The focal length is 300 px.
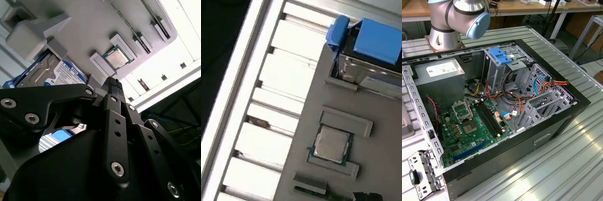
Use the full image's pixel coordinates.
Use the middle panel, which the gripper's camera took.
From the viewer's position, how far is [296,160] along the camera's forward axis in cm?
32.2

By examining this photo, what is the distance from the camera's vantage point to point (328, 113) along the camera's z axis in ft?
1.020

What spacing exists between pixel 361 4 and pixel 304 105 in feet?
0.422

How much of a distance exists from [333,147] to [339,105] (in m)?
0.045

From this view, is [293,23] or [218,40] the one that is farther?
[218,40]

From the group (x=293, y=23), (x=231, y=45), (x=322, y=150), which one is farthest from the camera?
(x=231, y=45)

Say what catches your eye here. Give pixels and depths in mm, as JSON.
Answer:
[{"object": "square processor chip", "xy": [332, 145], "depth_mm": 309}]

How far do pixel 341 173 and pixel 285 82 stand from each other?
0.376 feet

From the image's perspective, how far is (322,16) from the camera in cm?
32.9

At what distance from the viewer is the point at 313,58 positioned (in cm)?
33.1

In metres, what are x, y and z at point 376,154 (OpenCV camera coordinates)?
(0.080, 0.058, 0.312)

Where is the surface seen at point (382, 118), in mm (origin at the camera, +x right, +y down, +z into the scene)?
(87, 19, 311)

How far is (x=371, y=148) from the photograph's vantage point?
12.30 inches

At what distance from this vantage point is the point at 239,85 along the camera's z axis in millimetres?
346

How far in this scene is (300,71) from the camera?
332 mm

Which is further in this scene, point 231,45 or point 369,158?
point 231,45

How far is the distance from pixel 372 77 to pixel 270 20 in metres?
0.168

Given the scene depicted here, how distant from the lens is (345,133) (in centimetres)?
31.2
